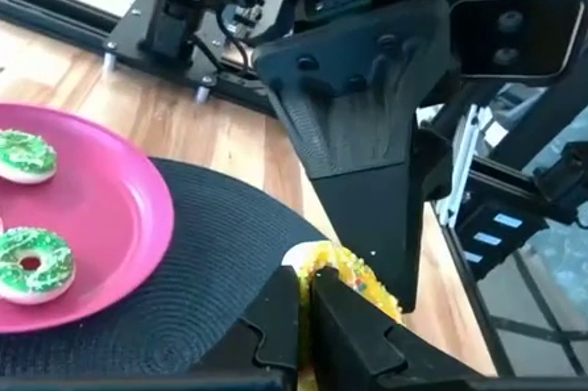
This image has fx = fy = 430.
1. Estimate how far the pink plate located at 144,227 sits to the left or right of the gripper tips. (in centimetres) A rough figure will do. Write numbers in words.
left: eleven centimetres
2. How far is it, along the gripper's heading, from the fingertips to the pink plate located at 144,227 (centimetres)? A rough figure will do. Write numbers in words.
twenty-one centimetres
